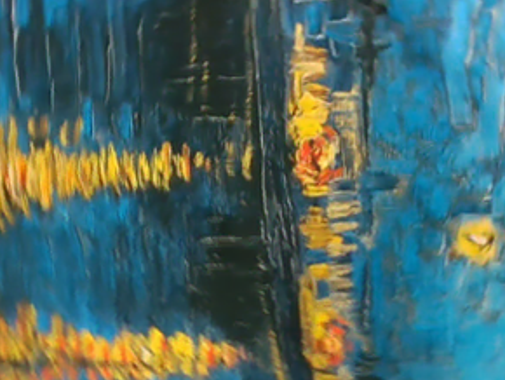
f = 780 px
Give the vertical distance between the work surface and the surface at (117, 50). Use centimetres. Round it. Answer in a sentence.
It's 0 cm up.
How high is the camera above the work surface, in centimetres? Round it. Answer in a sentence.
It's 42 cm up.
